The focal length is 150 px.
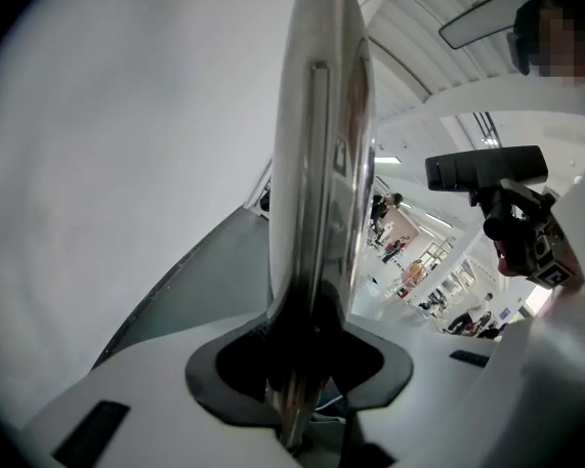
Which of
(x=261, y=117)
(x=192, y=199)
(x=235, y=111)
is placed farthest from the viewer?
(x=261, y=117)

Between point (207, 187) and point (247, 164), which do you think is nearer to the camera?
point (207, 187)

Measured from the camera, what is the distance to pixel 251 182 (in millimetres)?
1477

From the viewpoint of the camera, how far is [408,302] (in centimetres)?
262.0

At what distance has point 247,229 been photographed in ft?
4.77

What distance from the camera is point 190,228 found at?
63.8cm

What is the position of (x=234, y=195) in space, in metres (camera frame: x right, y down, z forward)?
(-0.435, -0.291, 1.103)

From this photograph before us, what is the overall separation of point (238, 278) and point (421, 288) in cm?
350.6

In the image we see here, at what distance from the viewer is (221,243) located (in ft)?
3.60

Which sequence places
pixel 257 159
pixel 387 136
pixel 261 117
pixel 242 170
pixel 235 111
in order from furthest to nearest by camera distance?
pixel 387 136 > pixel 257 159 > pixel 242 170 > pixel 261 117 > pixel 235 111

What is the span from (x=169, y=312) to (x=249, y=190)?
1.37 meters

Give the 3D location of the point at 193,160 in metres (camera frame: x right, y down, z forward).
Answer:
(-0.296, -0.221, 0.394)

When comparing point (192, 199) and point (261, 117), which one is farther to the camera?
point (261, 117)

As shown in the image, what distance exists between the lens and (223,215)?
1119mm

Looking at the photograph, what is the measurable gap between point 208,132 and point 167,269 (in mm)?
575

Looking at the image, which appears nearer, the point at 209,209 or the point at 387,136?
the point at 209,209

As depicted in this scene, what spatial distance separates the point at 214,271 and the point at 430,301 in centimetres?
457.9

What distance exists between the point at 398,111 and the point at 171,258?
3473mm

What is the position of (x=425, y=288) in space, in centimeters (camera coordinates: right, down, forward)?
(270.5, 109.6, 246.7)

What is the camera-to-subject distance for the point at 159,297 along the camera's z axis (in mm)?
530

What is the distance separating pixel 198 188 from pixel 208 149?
163 mm

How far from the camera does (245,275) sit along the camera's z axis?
3.208 feet

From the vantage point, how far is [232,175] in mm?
816
